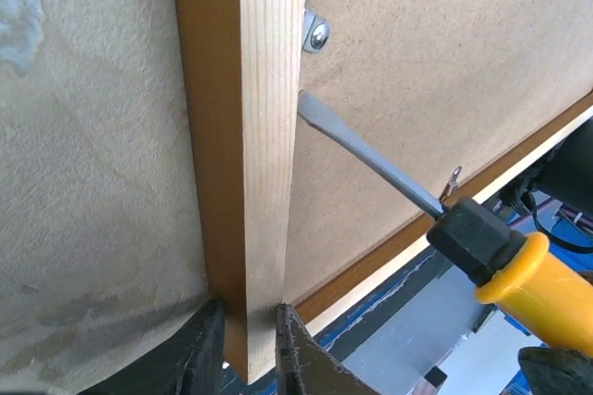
Input: How far across, left or right, is the screwdriver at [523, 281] from the jaws?
A. right: 6 cm
B. left: 6 cm
Output: A.
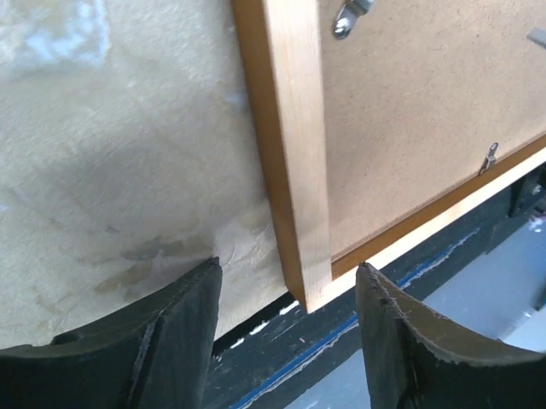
Input: How far across, left or right, is the small metal clip at [490, 161] from the jaws?
A. left: 12 cm
B. right: 12 cm
Output: B.
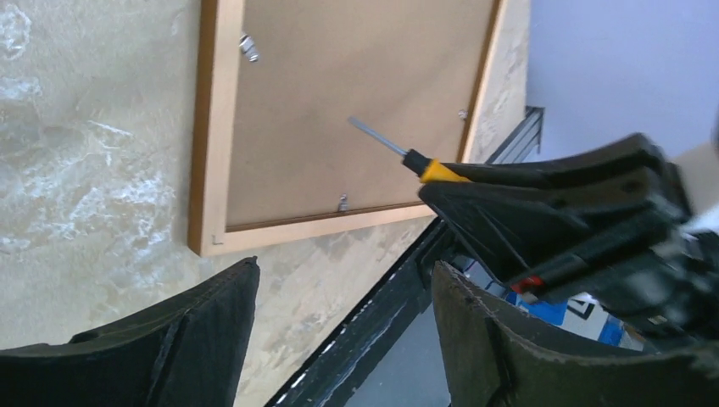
Input: How far across, left or right, is the screwdriver from the jaws?
A. left: 5 cm
B. right: 5 cm
Output: B.
